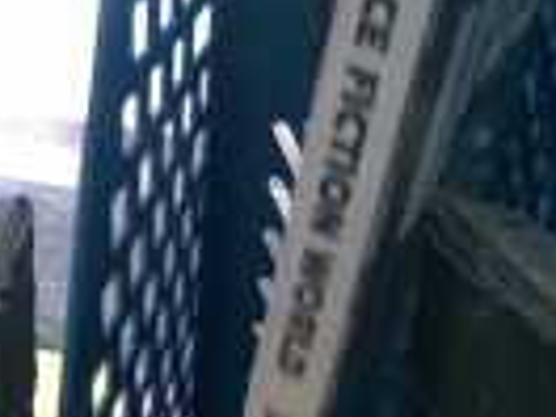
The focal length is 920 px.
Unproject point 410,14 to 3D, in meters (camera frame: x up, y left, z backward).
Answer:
(0.020, -0.013, -0.096)

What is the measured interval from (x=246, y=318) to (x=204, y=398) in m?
0.039

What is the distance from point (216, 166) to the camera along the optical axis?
10.66 inches

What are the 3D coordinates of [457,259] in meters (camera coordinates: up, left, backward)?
(-0.005, -0.017, -0.094)

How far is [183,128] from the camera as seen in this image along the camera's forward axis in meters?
0.233

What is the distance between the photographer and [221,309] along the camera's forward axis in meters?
0.294

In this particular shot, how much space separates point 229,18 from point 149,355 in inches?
3.67

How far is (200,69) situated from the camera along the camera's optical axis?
239 mm

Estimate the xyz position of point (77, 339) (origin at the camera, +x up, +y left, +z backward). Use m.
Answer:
(-0.026, 0.040, -0.178)

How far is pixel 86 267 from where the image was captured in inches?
6.92

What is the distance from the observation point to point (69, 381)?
6.96 inches

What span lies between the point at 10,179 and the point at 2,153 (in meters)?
0.111

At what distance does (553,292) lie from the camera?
0.084m

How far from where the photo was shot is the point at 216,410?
0.314 meters

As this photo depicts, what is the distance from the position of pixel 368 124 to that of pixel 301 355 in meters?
0.030

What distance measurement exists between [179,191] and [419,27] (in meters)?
0.152

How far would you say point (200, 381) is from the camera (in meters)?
0.309
